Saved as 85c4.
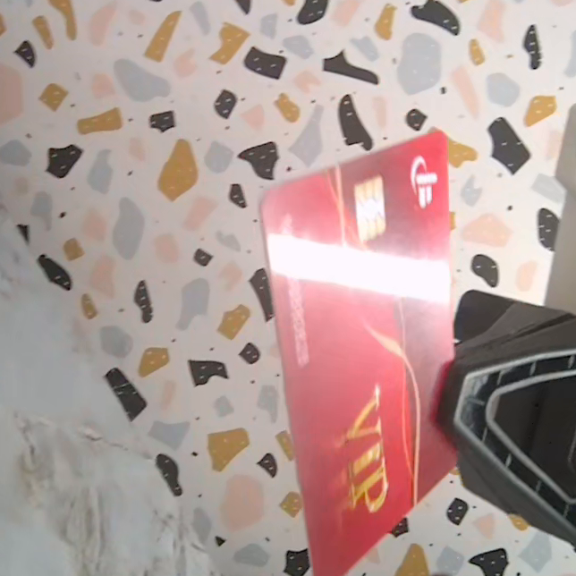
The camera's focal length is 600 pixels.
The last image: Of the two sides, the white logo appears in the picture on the right.
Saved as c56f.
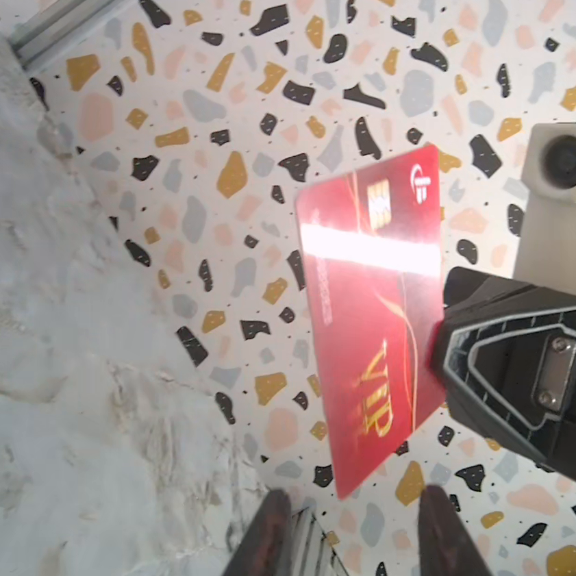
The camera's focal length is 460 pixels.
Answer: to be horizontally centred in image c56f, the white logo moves left.
